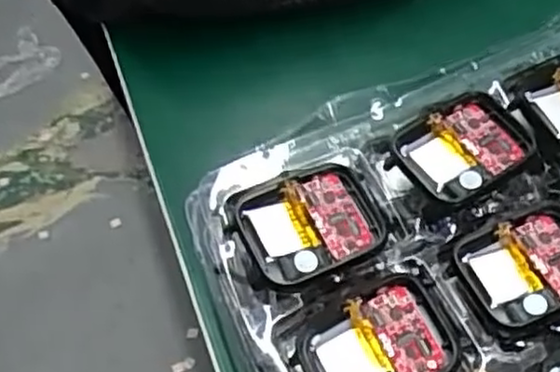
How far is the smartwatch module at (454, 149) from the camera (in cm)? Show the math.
Opposite edges: (413, 181), (512, 118)
Real span ~ 4.0 cm
Span in pixels = sqrt((512 - 413)**2 + (181 - 118)**2) = 117 px
Focal length ~ 710 px
Distance from the camera = focal length * real span / span in pixels = 710 * 4.0 / 117 = 24.3 cm
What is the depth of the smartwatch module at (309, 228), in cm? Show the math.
Opposite edges: (245, 250), (370, 198)
Real span ~ 4.4 cm
Span in pixels = sqrt((370 - 245)**2 + (250 - 198)**2) = 135 px
Distance from the camera = focal length * real span / span in pixels = 710 * 4.4 / 135 = 23.1 cm
